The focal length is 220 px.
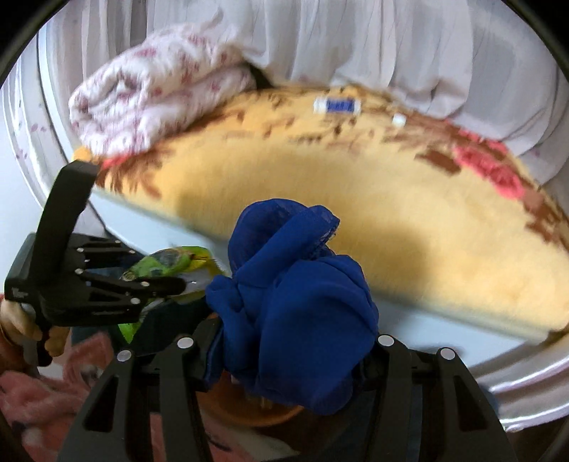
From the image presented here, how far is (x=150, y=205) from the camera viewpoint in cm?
28.4

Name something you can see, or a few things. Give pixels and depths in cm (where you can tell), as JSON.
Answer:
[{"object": "packet", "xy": [167, 263], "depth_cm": 19.0}, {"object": "yellow floral blanket", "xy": [356, 185], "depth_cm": 22.6}, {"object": "folded floral quilt", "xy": [153, 96], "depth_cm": 33.9}, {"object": "orange round container", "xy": [249, 409]}, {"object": "small white scrap", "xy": [399, 119], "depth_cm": 39.5}, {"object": "crumpled blue cloth", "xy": [295, 302], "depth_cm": 7.4}]

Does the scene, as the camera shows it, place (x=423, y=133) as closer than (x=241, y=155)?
No

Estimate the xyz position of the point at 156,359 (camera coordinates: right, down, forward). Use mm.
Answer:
(-52, 46, 68)

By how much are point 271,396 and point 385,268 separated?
0.460 feet

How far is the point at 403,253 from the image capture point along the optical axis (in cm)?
17.1

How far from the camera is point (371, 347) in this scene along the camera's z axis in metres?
0.073

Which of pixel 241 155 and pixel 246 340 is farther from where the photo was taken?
pixel 241 155

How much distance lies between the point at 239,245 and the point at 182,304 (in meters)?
0.121

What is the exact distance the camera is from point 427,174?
0.280 m

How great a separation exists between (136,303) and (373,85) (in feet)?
2.373

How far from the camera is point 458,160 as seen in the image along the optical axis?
0.994 feet

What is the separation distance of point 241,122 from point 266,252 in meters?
0.460

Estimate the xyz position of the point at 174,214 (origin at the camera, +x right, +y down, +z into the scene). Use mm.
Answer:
(-154, -43, 273)

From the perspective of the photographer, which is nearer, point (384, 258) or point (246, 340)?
point (246, 340)

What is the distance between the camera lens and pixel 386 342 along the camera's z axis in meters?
0.076

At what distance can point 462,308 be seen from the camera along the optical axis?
14.9cm

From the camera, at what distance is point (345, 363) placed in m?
0.071
